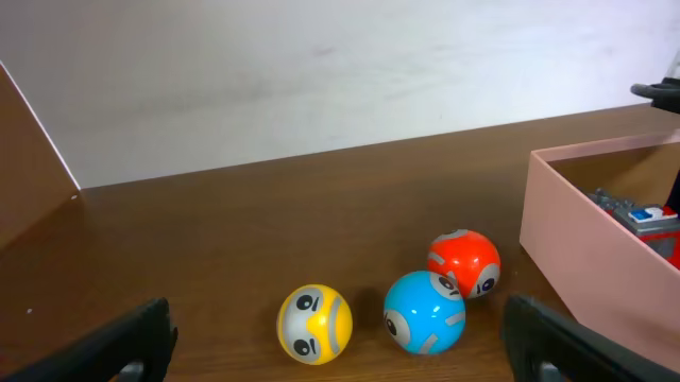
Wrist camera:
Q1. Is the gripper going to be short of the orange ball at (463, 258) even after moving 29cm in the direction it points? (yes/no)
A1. No

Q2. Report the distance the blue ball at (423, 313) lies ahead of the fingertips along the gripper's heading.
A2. 10cm

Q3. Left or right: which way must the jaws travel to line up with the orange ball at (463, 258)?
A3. Right

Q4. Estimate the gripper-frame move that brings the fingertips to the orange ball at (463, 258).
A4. Right by 10cm / down by 9cm / forward by 15cm

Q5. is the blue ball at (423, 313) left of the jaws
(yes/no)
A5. No

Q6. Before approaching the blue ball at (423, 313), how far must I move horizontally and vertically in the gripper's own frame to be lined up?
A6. Right by 6cm / down by 10cm

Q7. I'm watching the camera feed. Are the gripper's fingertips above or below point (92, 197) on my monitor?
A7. Below

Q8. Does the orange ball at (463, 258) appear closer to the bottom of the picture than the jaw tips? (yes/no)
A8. No

